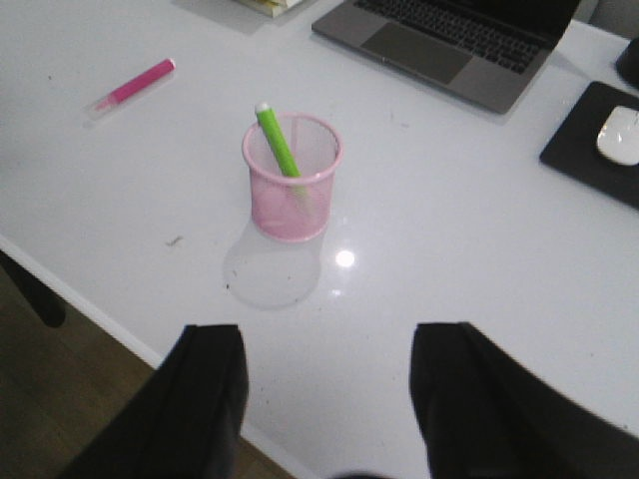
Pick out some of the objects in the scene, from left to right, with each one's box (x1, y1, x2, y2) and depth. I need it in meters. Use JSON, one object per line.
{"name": "pink marker", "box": [90, 59, 175, 117], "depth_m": 0.618}
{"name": "pink cup", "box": [243, 114, 342, 242], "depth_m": 0.444}
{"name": "green marker", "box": [256, 103, 301, 177], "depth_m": 0.433}
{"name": "gray laptop", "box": [313, 0, 580, 113], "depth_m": 0.688}
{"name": "black mouse pad", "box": [540, 82, 639, 209], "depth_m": 0.589}
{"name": "white computer mouse", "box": [597, 106, 639, 166], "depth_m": 0.580}

